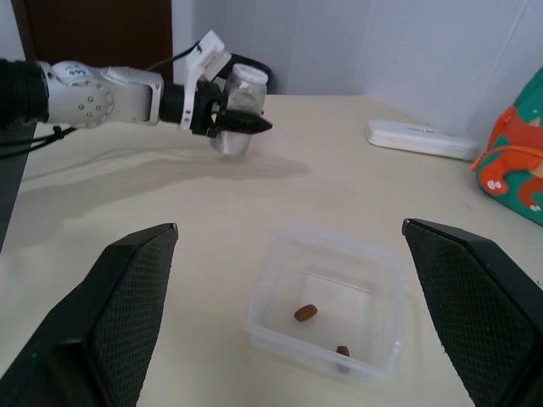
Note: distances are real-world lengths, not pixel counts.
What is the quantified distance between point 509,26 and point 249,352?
0.765 m

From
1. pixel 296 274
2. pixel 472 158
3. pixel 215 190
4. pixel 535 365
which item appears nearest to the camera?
pixel 535 365

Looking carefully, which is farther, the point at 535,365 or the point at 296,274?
the point at 296,274

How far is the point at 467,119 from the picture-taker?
2.394 feet

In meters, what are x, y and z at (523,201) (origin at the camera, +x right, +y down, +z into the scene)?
(0.353, -0.001, 0.456)

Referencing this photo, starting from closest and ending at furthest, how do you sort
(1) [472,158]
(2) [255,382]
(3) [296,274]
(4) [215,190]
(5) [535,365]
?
(5) [535,365], (2) [255,382], (3) [296,274], (4) [215,190], (1) [472,158]

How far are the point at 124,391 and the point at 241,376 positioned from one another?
0.558 feet

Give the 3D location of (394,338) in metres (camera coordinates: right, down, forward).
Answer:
(0.099, 0.106, 0.258)

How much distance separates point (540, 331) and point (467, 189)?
0.535m

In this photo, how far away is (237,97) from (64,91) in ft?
0.572

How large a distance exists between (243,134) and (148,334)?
1.198ft

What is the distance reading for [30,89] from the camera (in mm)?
290

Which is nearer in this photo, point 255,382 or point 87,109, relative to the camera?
point 255,382

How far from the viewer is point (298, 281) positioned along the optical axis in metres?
0.300

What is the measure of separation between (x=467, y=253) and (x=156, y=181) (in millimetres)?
380

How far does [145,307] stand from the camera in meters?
0.075

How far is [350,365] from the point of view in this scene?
222mm

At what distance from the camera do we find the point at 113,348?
0.061 m

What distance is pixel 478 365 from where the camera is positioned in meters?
0.068

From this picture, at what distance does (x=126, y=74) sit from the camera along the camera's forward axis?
1.130ft

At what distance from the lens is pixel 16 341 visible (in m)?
0.216

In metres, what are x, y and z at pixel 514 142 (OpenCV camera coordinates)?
(0.365, -0.087, 0.486)

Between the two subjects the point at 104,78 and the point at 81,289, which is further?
the point at 104,78
